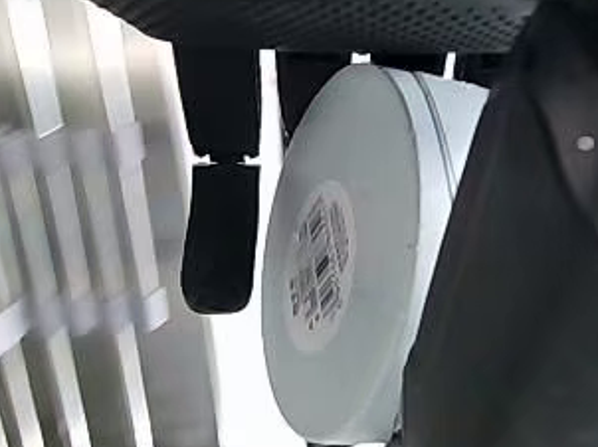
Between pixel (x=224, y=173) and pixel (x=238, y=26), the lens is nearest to pixel (x=238, y=26).
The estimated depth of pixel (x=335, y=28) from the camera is 85 millimetres.
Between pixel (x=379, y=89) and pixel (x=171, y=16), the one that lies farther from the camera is pixel (x=379, y=89).
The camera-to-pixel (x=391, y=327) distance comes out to 88 millimetres.
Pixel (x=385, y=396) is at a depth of 91 millimetres.
